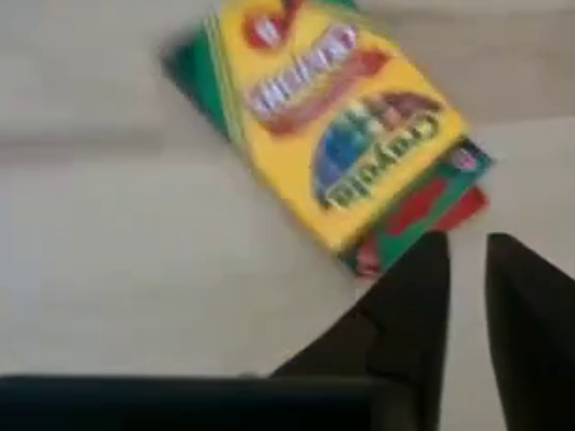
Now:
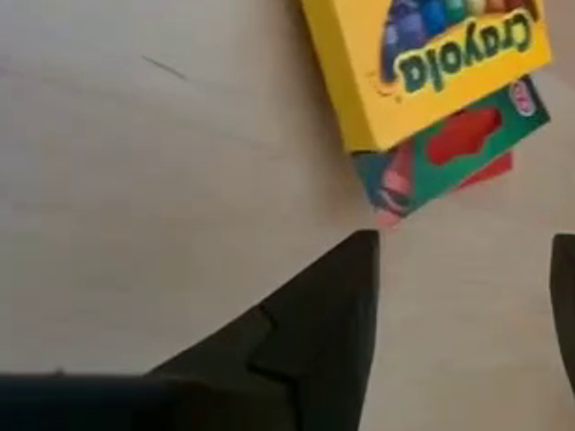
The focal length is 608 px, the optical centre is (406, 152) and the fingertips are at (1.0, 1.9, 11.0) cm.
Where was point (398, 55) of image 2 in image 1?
[326, 191]
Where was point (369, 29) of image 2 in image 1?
[301, 187]
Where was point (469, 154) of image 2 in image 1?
[420, 218]
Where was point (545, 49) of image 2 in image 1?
[459, 123]
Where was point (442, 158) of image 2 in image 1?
[400, 229]
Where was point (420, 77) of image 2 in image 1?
[348, 195]
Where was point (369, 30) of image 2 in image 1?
[302, 188]
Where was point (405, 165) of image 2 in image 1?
[370, 246]
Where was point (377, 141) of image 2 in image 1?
[330, 245]
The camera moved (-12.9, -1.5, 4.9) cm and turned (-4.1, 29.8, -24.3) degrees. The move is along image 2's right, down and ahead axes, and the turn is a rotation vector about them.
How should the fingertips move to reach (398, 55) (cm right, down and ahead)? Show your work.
Same point in image 1: (326, 191)
Lens distortion: small
With the camera's turn undone = (326, 191) rotated by (4.1, -29.8, 24.3) degrees = (-47, 28)
Disparity in x = -47 - 398 = -445 px
Pixels from centre = -47 - 406 = -453 px
Depth = (focal length · move right - pixels from centre · move ahead) / disparity = (608 · (-12.9) - (-453) · 4.9) / (-445) = (-7843.2 - (-2219.7)) / (-445) = -5623.5 / (-445) = 12.6 cm
Right of the camera = (x - centre x) · depth / focal length = (398 - 406) · 12.6 / 608 = -0.2 cm
Down from the camera = (y - centre y) · depth / focal length = (55 - 152) · 12.6 / 608 = -2.0 cm
From the fingertips = (right, down, depth) - fingertips = (-0.2, -2.0, 12.6) - (1.0, 1.9, 11.0) = (-1.2, -3.9, 1.6) cm
Between the fingers? no
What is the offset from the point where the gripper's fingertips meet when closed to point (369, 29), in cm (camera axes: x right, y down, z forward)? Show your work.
Same point in image 1: (301, 187)
Lens distortion: small
With the camera's turn undone = (301, 187) rotated by (4.1, -29.8, 24.3) degrees = (-82, 8)
Disparity in x = -82 - 369 = -451 px
Pixels from centre = -82 - 406 = -488 px
Depth = (focal length · move right - pixels from centre · move ahead) / disparity = (608 · (-12.9) - (-488) · 4.9) / (-451) = (-7843.2 - (-2391.2)) / (-451) = -5452 / (-451) = 12.1 cm
Right of the camera = (x - centre x) · depth / focal length = (369 - 406) · 12.1 / 608 = -0.7 cm
Down from the camera = (y - centre y) · depth / focal length = (29 - 152) · 12.1 / 608 = -2.4 cm
From the fingertips = (right, down, depth) - fingertips = (-0.7, -2.4, 12.1) - (1.0, 1.9, 11.0) = (-1.7, -4.3, 1.1) cm
Between the fingers? no
